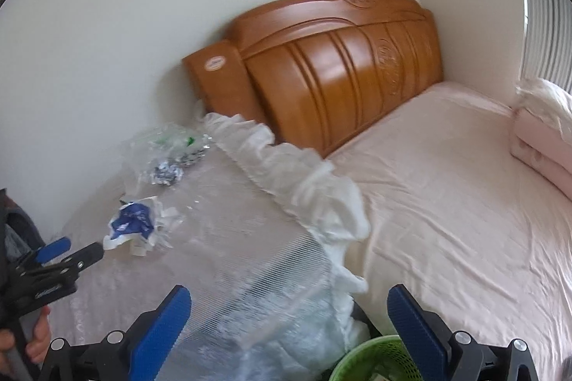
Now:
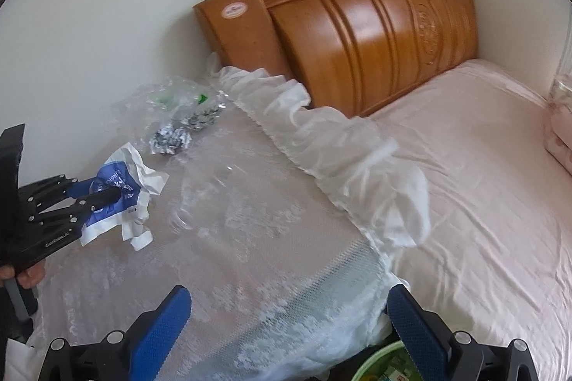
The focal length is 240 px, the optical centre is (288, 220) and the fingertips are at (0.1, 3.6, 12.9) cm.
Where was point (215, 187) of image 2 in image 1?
[201, 207]
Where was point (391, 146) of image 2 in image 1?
[328, 166]
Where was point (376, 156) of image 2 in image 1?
[316, 174]
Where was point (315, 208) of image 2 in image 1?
[274, 216]
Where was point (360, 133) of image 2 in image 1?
[307, 160]
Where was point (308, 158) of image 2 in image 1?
[269, 182]
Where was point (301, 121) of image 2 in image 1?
[265, 156]
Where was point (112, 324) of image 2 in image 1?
[116, 322]
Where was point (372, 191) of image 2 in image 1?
[314, 200]
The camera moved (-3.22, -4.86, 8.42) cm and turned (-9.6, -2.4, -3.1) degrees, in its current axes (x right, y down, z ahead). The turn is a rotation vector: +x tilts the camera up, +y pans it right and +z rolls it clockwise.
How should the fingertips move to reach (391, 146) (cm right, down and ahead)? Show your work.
In image 1: (328, 166)
Lens distortion: too large to triangulate
Depth ≈ 22.4 cm
Right of the camera ≈ 10.7 cm
Down from the camera ≈ -7.7 cm
From the fingertips = (right, down, depth) - fingertips = (10.7, -7.7, 22.4) - (0.1, 3.6, 12.9) = (10.6, -11.3, 9.5) cm
Would closing now pinch that exact spot? no
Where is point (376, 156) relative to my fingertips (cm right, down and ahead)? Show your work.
In image 1: (316, 174)
Lens distortion: too large to triangulate
Depth ≈ 22.4 cm
Right of the camera ≈ 8.8 cm
Down from the camera ≈ -6.5 cm
From the fingertips = (right, down, depth) - fingertips = (8.8, -6.5, 22.4) - (0.1, 3.6, 12.9) = (8.7, -10.1, 9.5) cm
Would closing now pinch that exact spot? no
